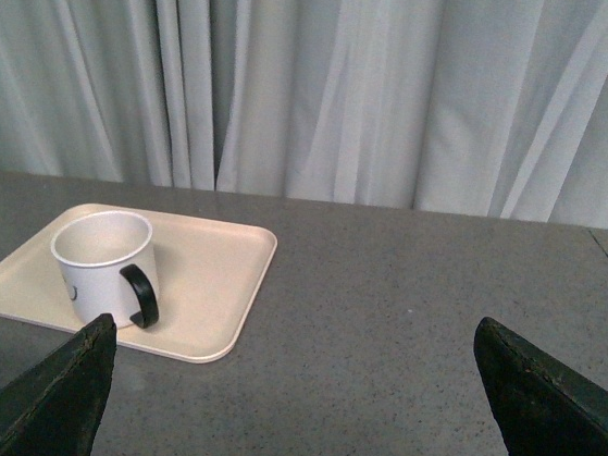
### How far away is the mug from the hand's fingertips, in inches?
Approximately 16.0 inches

